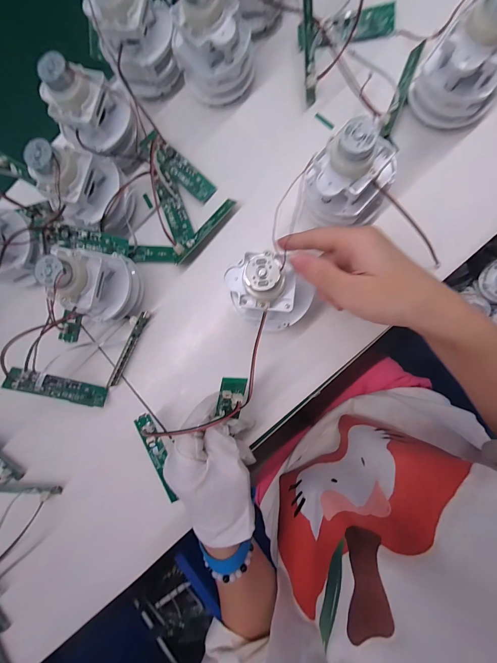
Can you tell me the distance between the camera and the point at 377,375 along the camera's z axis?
1.449ft

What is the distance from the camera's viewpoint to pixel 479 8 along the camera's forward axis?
0.630ft

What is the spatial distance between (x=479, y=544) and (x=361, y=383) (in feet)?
0.901

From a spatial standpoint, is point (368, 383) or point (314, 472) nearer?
point (314, 472)

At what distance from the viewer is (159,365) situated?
1.001ft

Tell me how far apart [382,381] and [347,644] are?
0.314 metres

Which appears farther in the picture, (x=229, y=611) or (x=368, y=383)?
(x=368, y=383)

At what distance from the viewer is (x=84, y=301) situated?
25.0cm

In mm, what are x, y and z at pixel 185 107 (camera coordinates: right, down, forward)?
(-69, -245, 318)

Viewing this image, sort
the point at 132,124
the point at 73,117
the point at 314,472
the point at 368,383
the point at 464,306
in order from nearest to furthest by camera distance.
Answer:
the point at 464,306 < the point at 73,117 < the point at 132,124 < the point at 314,472 < the point at 368,383

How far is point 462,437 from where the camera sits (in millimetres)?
309

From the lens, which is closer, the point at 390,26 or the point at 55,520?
the point at 390,26

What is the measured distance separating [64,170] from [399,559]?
379 millimetres

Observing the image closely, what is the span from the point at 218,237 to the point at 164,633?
97.6cm

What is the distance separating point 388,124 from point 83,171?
0.900ft

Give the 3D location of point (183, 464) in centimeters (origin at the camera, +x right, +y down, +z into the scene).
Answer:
(-4.9, 9.9, 21.7)

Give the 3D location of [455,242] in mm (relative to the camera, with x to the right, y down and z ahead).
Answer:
(186, -80, 261)

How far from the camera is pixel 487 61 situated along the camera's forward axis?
0.678 feet

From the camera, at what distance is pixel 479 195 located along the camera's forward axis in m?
0.260

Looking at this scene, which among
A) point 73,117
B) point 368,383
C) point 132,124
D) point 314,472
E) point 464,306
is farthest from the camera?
point 368,383

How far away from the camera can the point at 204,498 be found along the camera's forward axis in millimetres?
219

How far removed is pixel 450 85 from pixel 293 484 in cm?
41.5

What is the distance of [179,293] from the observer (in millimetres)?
301
